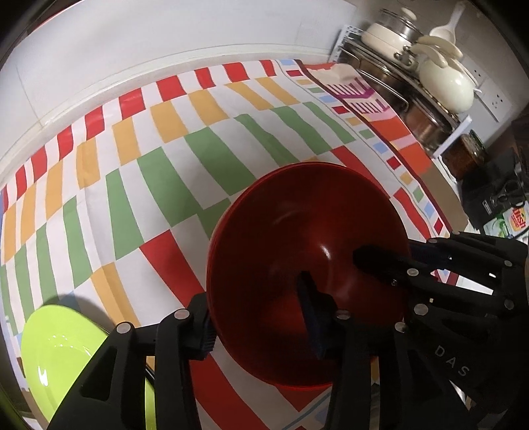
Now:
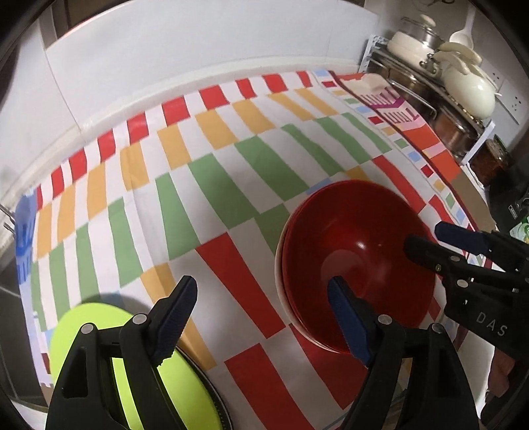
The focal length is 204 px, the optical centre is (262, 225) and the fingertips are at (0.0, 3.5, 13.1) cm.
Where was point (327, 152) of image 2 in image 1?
[281, 143]
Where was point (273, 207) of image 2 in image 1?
[218, 202]
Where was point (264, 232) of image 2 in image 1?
[207, 229]
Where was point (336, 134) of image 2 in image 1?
[294, 124]
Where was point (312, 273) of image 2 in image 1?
[258, 274]
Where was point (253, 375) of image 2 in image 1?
[202, 380]
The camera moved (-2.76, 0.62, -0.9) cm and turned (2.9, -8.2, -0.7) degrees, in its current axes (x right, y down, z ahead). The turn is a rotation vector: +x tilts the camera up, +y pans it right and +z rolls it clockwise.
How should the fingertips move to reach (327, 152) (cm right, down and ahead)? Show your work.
In image 1: (281, 143)
Lens distortion: too large to triangulate
Depth by eye ≈ 26.5 cm
Right of the camera ≈ 9.2 cm
Down from the camera ≈ -10.3 cm
From the fingertips = (right, down, depth) − fingertips = (9.2, -10.3, 26.5) − (0.0, 3.5, 13.1) = (9.2, -13.8, 13.4) cm
Between the fingers? no
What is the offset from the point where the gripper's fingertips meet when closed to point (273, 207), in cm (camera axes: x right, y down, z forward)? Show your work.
In image 1: (218, 202)
Lens distortion: small
Corrected for the turn = (218, 202) rotated by (-2.9, 8.2, 0.7) degrees = (248, 212)
Disparity in x = 248 − 273 = -25 px
Pixels from centre = 248 − 262 = -14 px
Depth = (focal length × move right − pixels from centre × move ahead) / disparity = (204 × (-2.76) − (-14) × (-0.9)) / (-25) = (-563.04 − 12.6) / (-25) = -575.64 / (-25) = 23.0 cm
Right of the camera = (x − centre x) × depth / focal length = (273 − 262) × 23.0 / 204 = 1.2 cm
Down from the camera = (y − centre y) × depth / focal length = (207 − 225) × 23.0 / 204 = -2.0 cm
From the fingertips = (right, down, depth) − fingertips = (1.2, -2.0, 23.0) − (0.0, 3.5, 13.1) = (1.2, -5.5, 9.9) cm
Between the fingers? no
